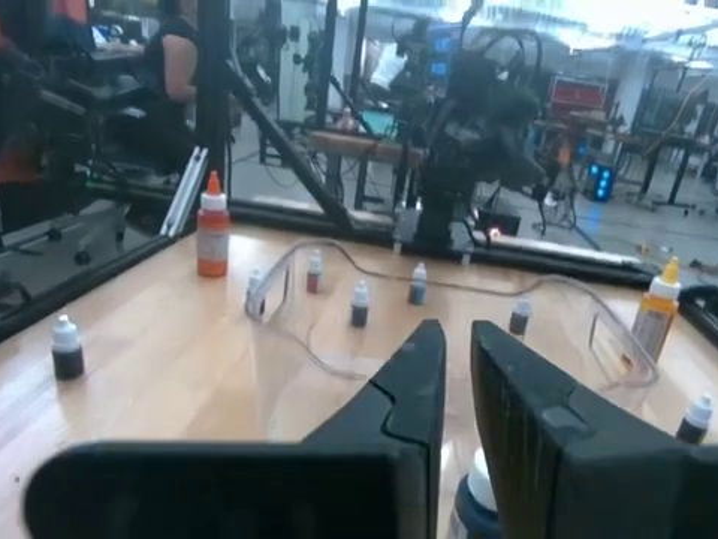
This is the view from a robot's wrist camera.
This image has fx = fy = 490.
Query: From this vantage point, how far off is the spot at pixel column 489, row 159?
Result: 0.552 m.
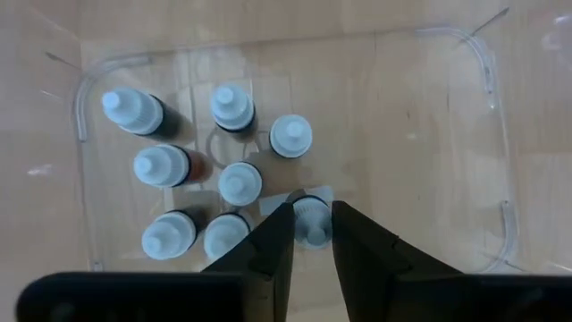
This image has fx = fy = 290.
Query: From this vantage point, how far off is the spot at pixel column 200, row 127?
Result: 0.148 m.
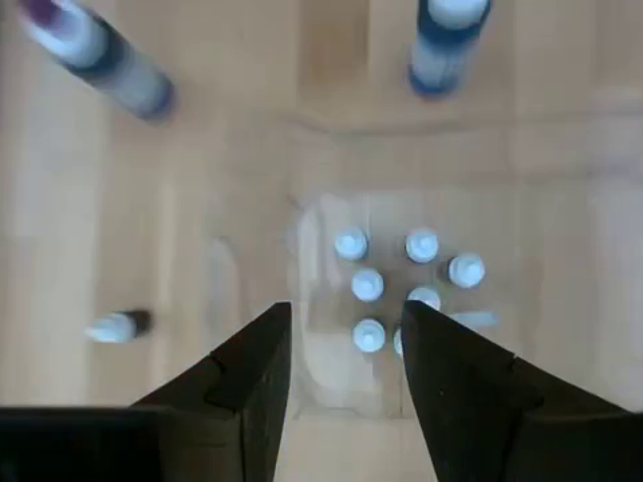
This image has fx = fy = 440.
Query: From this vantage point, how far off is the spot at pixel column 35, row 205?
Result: 0.309 m.
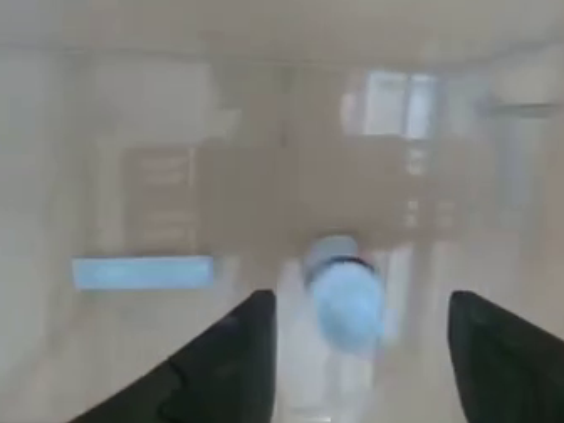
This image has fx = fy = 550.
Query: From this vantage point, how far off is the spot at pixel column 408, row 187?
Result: 0.155 m.
